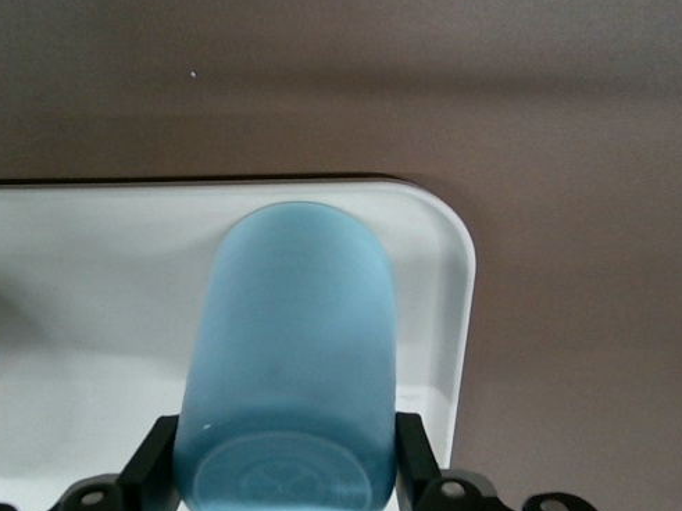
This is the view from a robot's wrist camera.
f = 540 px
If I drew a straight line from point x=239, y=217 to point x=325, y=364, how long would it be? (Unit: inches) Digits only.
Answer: 3.0
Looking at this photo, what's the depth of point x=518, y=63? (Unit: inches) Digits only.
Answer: 6.6
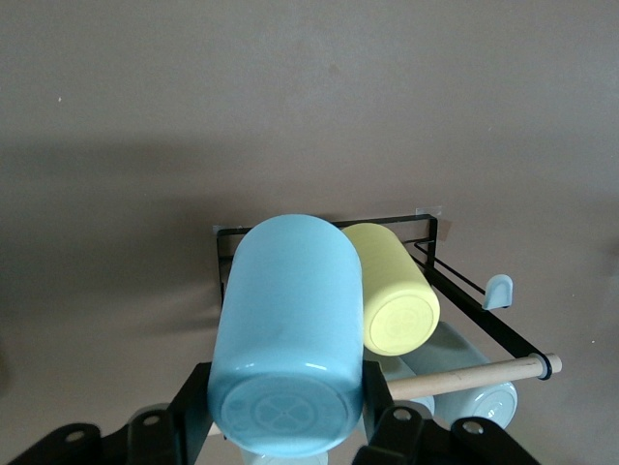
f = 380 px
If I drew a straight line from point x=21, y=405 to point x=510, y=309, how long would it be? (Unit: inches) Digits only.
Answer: 22.2
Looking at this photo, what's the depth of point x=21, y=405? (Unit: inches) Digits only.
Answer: 14.6
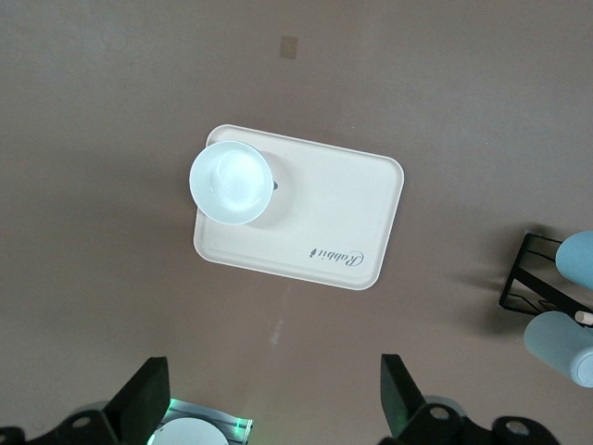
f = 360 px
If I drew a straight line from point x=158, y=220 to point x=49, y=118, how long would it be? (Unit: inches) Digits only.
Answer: 8.9
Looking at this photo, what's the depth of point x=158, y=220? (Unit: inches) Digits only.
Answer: 23.0
